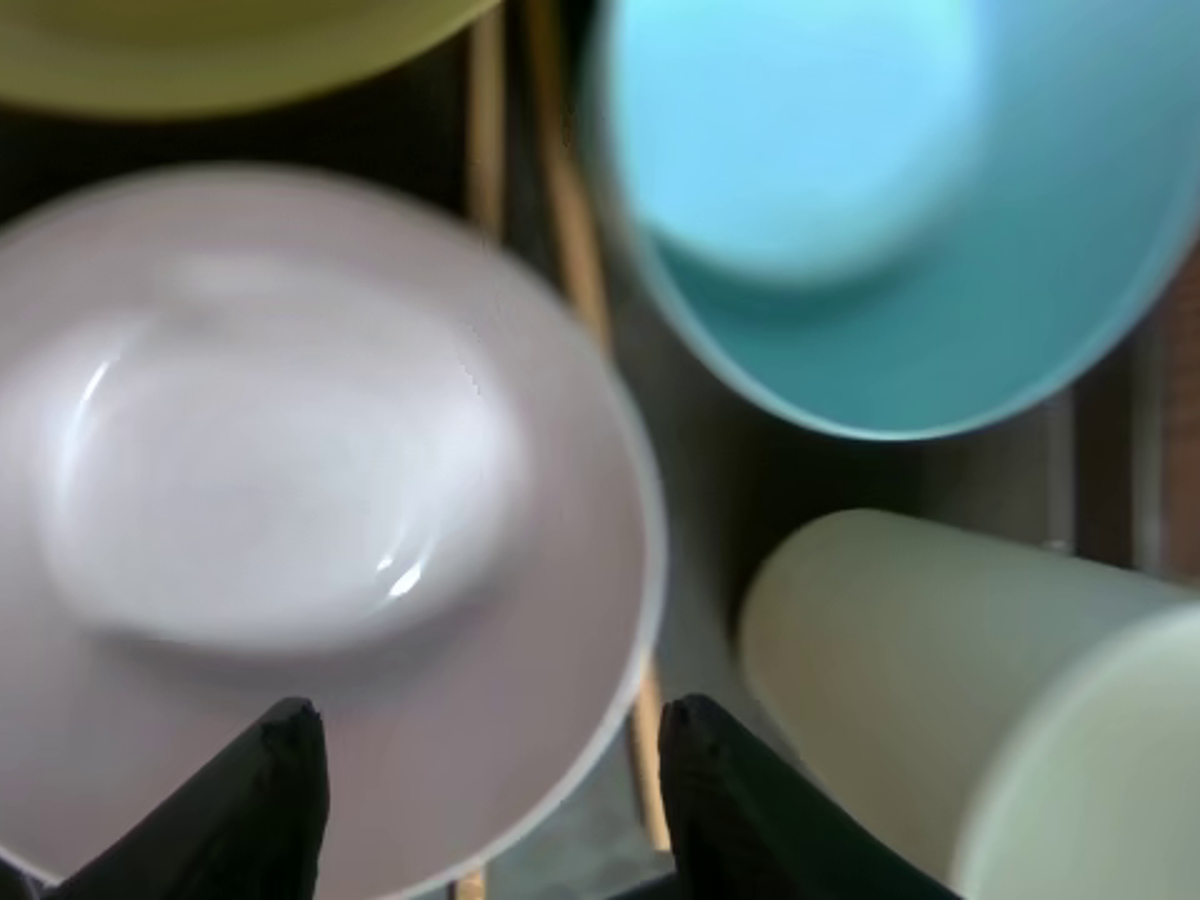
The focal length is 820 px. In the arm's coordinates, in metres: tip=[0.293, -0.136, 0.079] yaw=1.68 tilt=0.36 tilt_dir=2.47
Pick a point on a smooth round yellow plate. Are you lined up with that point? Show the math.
Smooth round yellow plate: at (88, 58)
Where the gripper would land: (381, 527)
Error right in the picture ~ -0.049 m
Error up in the picture ~ 0.089 m
Picture right, in the arm's axes = (cos(yaw), sin(yaw)) = (cos(1.68), sin(1.68)) = (-0.109, 0.994)
Picture up, in the arm's axes = (-sin(yaw), cos(yaw)) = (-0.994, -0.109)
Move = error right * picture right + error up * picture up = -0.049 * (-0.109, 0.994) + 0.089 * (-0.994, -0.109) = (-0.083, -0.058) m
Target = tip + move = (0.293, -0.136) + (-0.083, -0.058) = (0.210, -0.194) m
Length of the move = sqrt((-0.083)**2 + (-0.058)**2) = 0.101 m
Lined up (within 0.02 m)? 0.101 >= 0.02, so no
